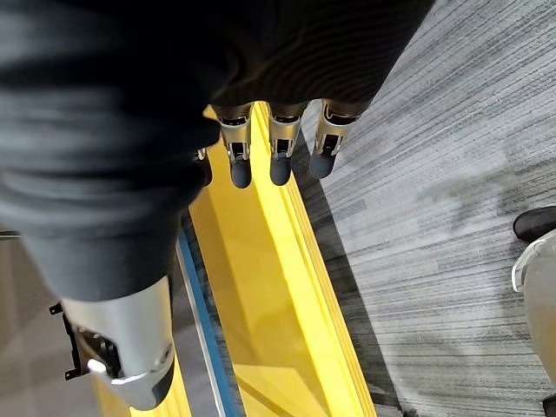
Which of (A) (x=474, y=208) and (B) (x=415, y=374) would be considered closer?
(A) (x=474, y=208)

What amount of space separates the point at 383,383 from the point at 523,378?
0.985ft

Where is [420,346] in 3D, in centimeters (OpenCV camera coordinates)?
(35.8, 28.4, 63.0)

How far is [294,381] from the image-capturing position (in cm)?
66.9

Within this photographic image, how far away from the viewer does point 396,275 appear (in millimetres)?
644

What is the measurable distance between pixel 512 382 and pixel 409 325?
0.647 ft

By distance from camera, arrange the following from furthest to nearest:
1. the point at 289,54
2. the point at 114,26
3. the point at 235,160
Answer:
the point at 235,160 → the point at 289,54 → the point at 114,26

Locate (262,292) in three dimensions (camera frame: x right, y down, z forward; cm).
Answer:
(-0.3, 17.9, 69.9)

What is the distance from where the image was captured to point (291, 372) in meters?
0.669

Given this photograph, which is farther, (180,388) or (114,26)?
(180,388)

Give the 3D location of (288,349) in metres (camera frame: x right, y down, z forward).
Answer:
(0.060, 0.307, 0.663)

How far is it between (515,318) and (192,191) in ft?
2.232

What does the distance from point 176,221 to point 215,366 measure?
131.7cm

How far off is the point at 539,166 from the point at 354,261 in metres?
0.399

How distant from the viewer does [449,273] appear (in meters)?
0.569

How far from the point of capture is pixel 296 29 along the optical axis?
6.1 cm

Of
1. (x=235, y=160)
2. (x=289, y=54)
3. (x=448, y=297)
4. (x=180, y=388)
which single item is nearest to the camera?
(x=289, y=54)

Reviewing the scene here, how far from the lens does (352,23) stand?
0.061m

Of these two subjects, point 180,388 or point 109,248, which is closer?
point 109,248

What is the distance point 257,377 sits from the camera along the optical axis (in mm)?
790

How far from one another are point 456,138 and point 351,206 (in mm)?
256

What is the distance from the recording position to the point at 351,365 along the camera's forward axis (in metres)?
0.555

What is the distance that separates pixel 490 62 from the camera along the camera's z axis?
0.481 metres
